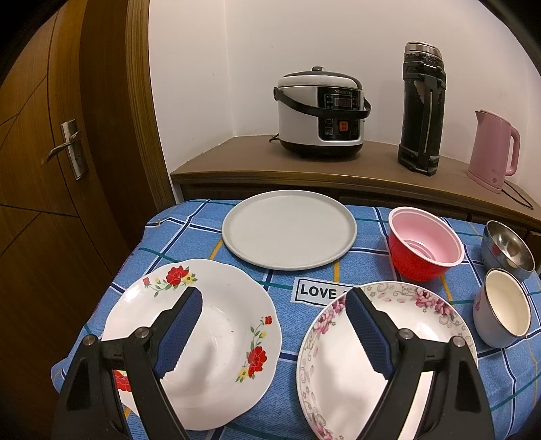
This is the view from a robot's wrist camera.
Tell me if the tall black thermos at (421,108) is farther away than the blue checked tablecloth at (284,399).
Yep.
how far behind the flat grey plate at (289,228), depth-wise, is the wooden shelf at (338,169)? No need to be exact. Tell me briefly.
79 millimetres farther.
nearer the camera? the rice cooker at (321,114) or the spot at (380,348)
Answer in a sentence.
The spot at (380,348) is the nearer one.
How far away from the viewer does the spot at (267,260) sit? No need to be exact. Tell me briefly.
Roughly 259 millimetres.
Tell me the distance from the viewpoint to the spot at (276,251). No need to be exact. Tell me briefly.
Around 273 millimetres.
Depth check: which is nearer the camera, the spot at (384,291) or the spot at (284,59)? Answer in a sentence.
It's the spot at (384,291).
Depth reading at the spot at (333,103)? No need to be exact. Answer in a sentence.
It's 347 millimetres away.
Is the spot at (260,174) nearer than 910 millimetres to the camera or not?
Yep.
